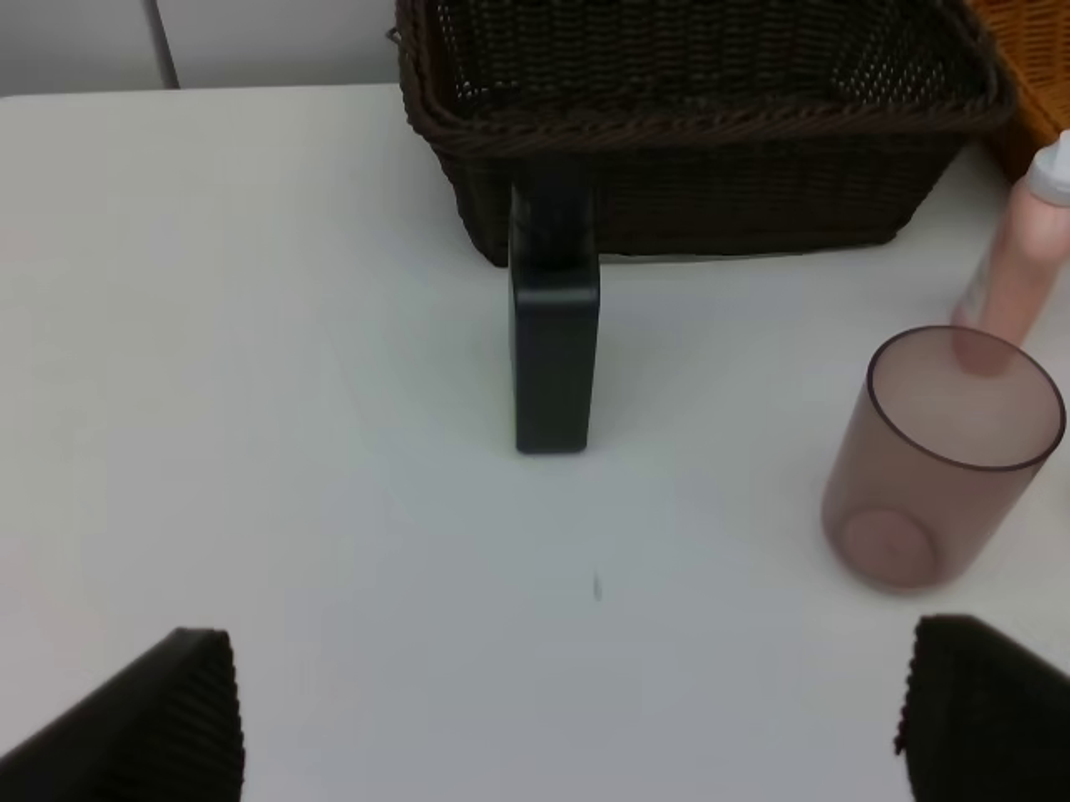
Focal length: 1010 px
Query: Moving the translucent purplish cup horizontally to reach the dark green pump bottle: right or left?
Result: Left.
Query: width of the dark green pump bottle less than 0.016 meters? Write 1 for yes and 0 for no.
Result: 0
